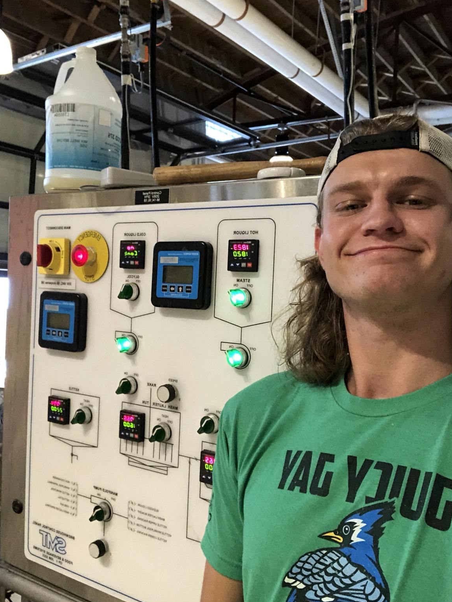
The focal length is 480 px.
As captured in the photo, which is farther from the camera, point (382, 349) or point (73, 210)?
point (73, 210)

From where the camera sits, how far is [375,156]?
0.75m

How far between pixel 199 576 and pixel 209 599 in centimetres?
23

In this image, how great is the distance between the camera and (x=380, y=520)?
2.14 ft

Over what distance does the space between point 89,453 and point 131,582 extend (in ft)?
1.04

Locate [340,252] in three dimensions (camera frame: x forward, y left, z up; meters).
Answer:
(0.76, -0.18, 0.08)

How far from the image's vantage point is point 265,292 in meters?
1.00

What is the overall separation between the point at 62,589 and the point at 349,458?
0.97 metres

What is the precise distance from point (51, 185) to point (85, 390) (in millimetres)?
562

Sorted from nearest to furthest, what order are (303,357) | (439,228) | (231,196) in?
(439,228) → (303,357) → (231,196)

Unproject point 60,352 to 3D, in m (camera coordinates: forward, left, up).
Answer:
(1.28, 0.44, -0.13)

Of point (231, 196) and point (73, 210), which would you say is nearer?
point (231, 196)

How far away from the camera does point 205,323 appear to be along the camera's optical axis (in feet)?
3.50

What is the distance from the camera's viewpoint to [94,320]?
122 centimetres

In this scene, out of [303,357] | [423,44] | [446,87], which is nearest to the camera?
[303,357]

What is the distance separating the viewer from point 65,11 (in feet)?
9.98

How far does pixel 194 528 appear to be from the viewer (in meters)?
1.07

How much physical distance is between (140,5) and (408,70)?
2233mm

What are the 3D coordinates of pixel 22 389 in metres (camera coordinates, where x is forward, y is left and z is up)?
(1.35, 0.57, -0.25)

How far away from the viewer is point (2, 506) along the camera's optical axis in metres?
1.39

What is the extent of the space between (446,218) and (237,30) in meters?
1.93

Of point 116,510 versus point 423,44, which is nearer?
point 116,510

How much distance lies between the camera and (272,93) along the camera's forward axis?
4.09 meters
